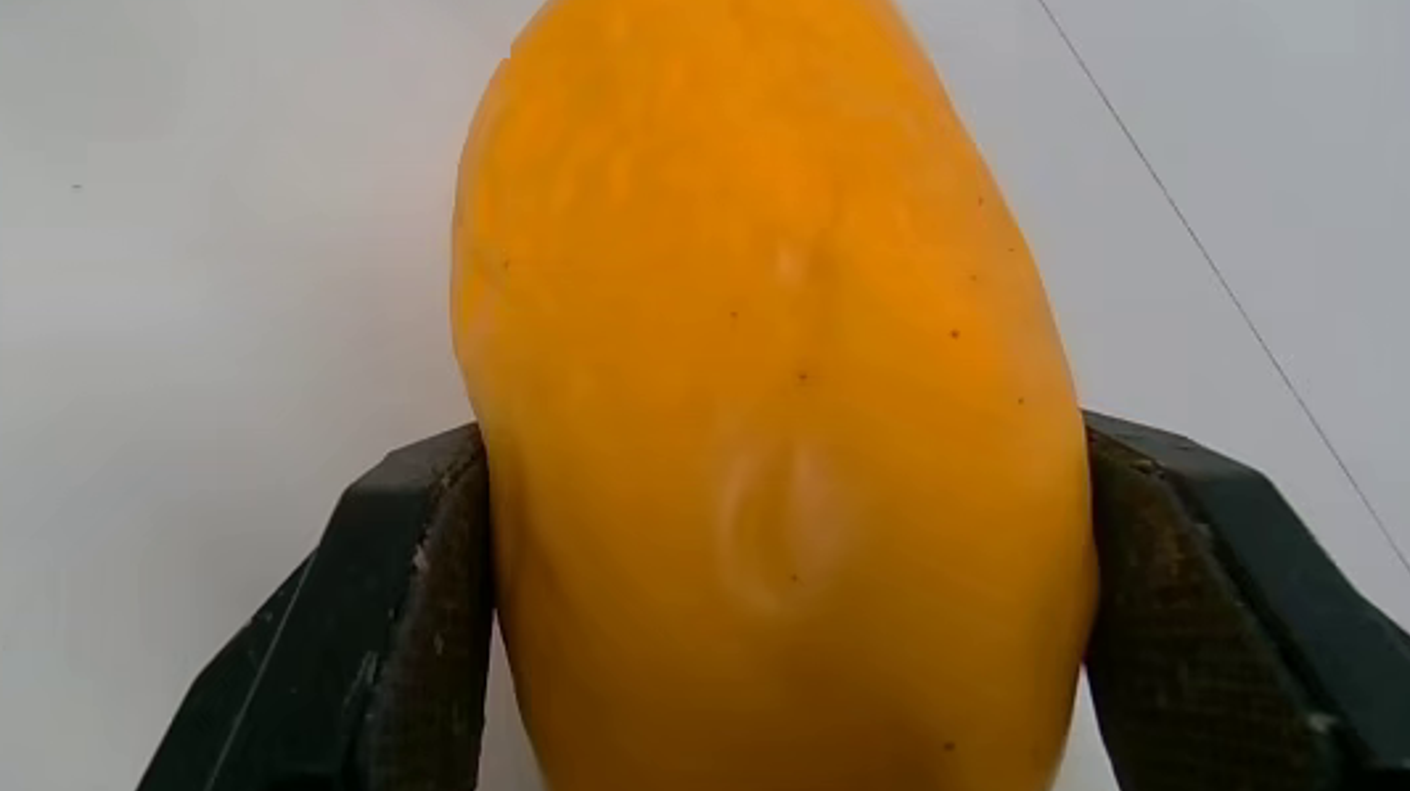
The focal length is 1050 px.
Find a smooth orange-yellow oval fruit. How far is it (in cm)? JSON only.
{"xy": [760, 353], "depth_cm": 6.8}
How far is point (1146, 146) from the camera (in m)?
0.185
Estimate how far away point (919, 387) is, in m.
0.069
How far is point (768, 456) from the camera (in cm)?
6.7
